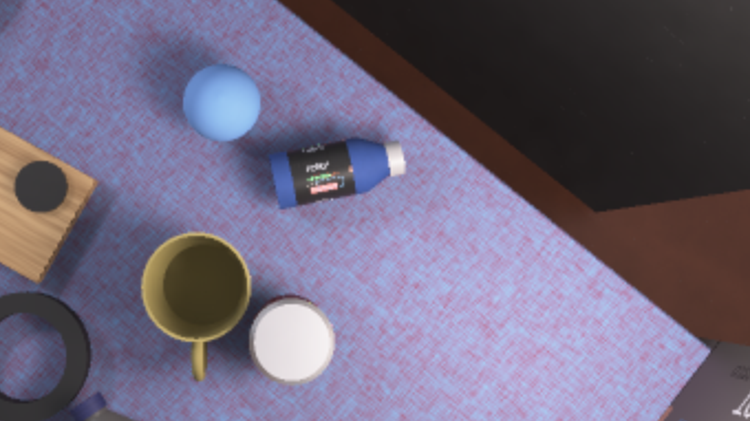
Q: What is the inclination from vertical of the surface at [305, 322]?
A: 89 degrees
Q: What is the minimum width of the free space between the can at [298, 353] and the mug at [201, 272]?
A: 1.0 cm
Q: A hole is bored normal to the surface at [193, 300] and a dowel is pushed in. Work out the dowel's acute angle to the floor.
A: 90 degrees
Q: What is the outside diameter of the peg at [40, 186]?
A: 4.5 cm
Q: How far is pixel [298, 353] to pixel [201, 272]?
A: 15.4 cm
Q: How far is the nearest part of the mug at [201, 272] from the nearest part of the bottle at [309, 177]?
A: 5.3 cm
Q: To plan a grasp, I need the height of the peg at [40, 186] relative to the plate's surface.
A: 0.6 cm
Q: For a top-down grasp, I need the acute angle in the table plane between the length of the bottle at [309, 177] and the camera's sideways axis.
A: 12 degrees
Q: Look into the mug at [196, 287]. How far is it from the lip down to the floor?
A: 8.9 cm
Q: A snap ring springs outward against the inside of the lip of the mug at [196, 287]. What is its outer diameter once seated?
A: 8.2 cm
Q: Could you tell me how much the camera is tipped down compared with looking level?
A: 84 degrees
